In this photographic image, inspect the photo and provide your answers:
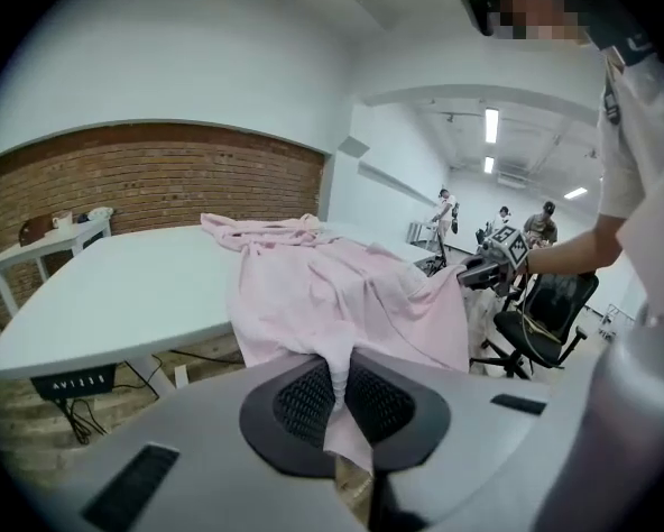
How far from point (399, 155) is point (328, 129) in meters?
1.781

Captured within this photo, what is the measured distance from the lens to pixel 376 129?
207.1 cm

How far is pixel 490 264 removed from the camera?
303 mm

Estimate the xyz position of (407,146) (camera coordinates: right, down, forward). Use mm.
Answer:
(1465, -2346, 2742)

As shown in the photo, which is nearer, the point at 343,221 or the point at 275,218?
the point at 275,218

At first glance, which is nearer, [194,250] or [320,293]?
[320,293]

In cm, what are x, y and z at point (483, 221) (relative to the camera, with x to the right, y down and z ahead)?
(504.1, -149.7, 438.9)

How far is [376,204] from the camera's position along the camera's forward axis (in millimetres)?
2902

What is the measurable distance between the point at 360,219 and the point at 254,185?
5.856 feet

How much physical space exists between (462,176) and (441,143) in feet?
6.036

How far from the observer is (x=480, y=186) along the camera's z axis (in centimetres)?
424.3

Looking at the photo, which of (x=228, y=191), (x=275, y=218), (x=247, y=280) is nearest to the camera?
(x=247, y=280)

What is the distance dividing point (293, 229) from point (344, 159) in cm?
171.5

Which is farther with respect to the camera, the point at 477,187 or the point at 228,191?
the point at 477,187

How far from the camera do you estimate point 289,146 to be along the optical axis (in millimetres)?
1518

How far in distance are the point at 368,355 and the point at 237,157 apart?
5.759 feet

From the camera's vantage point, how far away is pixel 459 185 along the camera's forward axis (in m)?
4.748

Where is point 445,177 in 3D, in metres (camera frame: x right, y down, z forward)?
(4.037, -3.164, 4.952)

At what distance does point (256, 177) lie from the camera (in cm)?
143.8

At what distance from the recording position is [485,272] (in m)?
0.299

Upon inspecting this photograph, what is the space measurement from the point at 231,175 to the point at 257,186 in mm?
266

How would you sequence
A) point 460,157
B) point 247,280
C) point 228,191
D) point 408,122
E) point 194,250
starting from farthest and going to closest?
1. point 460,157
2. point 408,122
3. point 228,191
4. point 194,250
5. point 247,280

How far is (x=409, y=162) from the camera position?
2.989 m
